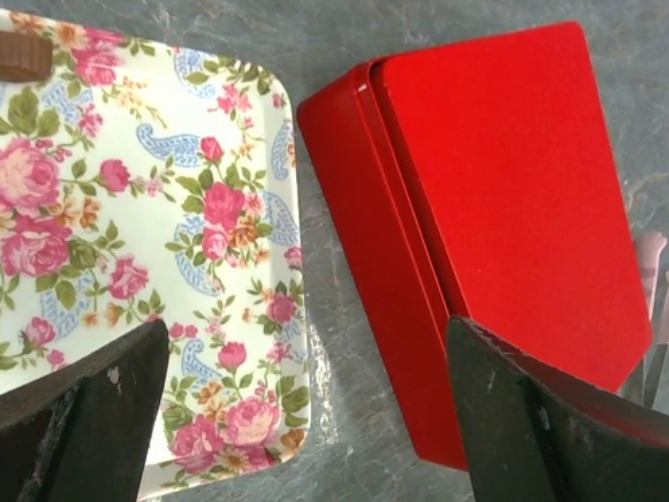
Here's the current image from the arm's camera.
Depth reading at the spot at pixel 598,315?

0.354 m

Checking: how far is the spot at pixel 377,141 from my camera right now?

0.275 m

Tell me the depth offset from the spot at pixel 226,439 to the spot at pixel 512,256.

0.042 m

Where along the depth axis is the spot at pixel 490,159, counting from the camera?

0.306 m

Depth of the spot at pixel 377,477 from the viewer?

0.321 m

